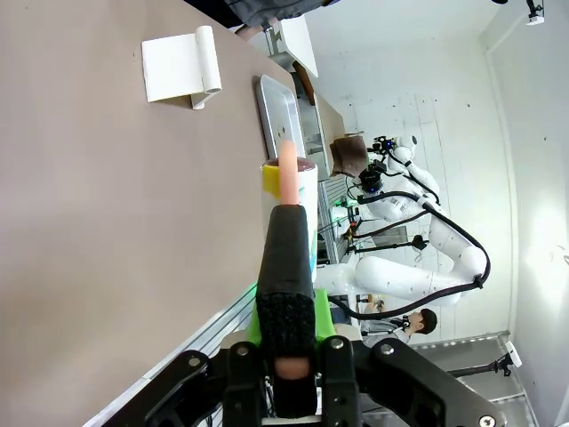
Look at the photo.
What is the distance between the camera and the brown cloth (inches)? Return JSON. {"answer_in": 40.4}
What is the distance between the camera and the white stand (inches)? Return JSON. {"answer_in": 16.5}
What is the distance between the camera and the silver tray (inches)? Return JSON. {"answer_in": 37.8}
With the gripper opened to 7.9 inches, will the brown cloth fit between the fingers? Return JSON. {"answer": true}
